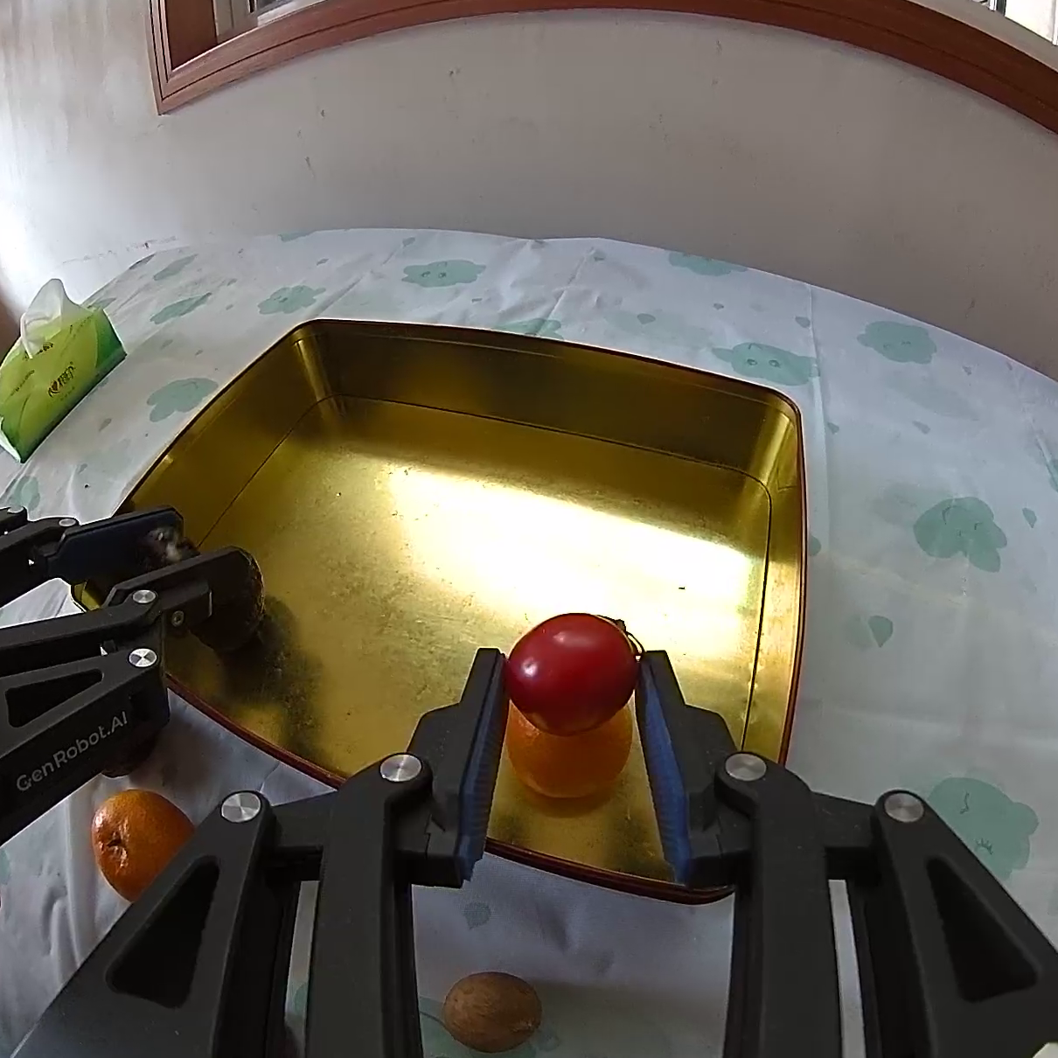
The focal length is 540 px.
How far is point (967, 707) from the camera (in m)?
0.159
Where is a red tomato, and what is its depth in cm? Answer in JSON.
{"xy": [571, 671], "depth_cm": 10.7}
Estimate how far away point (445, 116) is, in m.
0.445
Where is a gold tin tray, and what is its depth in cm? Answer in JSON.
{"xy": [425, 490], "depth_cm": 22.6}
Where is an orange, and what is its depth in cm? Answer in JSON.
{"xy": [556, 766], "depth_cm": 13.2}
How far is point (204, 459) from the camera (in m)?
0.196
